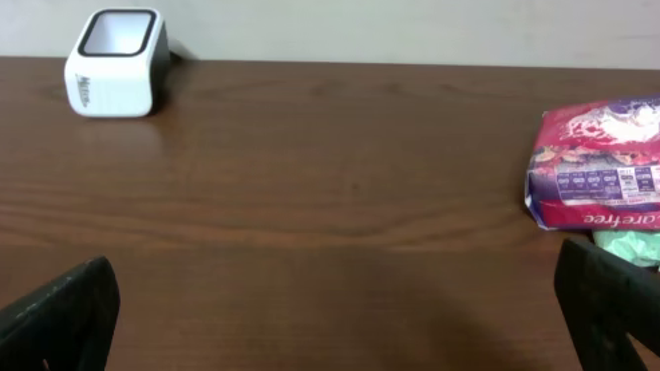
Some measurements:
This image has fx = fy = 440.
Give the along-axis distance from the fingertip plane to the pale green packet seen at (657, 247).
0.17 m
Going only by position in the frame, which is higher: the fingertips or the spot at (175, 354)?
the fingertips
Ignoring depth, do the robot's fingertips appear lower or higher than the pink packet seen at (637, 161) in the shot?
lower
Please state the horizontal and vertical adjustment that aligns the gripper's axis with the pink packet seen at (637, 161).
right by 0.21 m, then down by 0.07 m
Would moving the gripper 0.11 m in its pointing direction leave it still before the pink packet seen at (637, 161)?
yes
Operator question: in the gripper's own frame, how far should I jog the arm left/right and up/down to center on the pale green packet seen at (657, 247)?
right by 0.23 m, then down by 0.13 m
